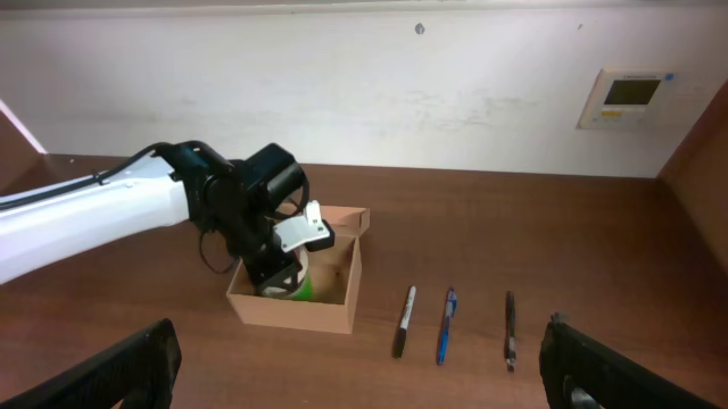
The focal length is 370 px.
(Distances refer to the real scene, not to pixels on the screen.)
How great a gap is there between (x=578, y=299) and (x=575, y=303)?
0.040 feet

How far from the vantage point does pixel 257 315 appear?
0.620 m

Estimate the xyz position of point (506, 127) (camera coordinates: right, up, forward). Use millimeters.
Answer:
(319, 165, 804)

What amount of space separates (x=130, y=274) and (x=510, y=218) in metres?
0.789

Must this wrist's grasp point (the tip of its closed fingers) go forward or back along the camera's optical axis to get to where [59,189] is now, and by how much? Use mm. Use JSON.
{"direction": "forward", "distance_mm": 217}

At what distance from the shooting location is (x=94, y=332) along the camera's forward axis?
65.0cm

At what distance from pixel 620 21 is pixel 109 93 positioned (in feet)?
3.501

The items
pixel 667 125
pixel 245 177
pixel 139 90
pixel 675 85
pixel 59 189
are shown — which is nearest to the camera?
pixel 59 189

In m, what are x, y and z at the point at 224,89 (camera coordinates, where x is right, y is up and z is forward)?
(-0.304, 0.256, 0.822)

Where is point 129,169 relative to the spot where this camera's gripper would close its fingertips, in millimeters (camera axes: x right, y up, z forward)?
(-220, 67, 254)

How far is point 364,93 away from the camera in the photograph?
30.98 inches

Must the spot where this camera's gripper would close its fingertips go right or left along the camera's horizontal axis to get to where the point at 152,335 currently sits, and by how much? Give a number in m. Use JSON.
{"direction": "left", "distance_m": 0.047}

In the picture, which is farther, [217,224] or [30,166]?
[30,166]

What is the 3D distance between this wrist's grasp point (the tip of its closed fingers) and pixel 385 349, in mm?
548

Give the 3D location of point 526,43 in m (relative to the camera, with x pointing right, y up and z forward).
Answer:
(0.303, 0.293, 0.672)

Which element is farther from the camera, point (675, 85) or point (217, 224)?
point (675, 85)

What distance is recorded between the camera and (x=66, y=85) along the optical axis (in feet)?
2.841

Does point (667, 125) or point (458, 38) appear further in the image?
point (667, 125)

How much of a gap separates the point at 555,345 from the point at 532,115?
2.577ft

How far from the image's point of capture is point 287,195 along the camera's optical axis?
46.6 cm

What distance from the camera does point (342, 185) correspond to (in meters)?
0.885

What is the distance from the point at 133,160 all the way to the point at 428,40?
1.795ft

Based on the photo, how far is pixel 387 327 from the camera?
62.7cm

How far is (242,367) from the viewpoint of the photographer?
23.35 inches

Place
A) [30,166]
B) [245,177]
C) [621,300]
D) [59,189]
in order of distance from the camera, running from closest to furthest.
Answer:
[59,189]
[245,177]
[621,300]
[30,166]

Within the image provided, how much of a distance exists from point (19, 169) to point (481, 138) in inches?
47.28

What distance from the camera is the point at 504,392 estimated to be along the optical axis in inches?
21.45
